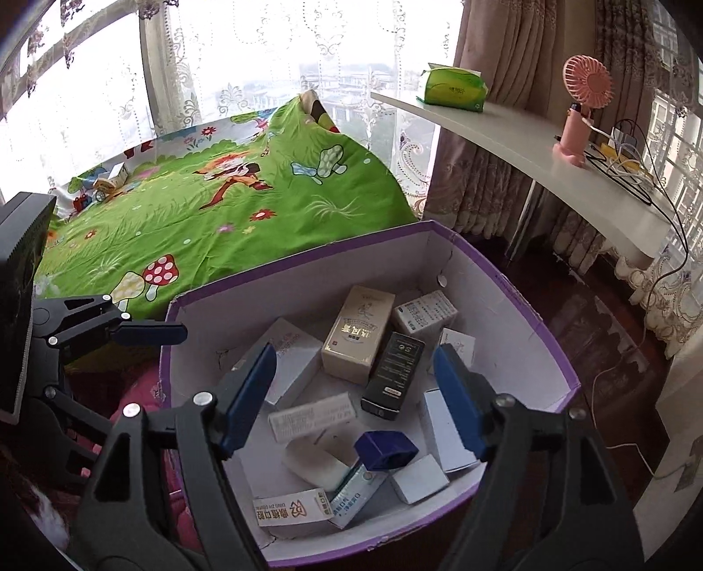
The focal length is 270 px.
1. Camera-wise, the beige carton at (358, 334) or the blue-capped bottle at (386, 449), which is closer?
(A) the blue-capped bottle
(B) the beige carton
A
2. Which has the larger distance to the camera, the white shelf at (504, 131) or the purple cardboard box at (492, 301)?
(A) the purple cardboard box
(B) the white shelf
B
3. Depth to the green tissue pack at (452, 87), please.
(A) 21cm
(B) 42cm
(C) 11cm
B
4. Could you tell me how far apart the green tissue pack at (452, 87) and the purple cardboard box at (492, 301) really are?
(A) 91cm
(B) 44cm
B
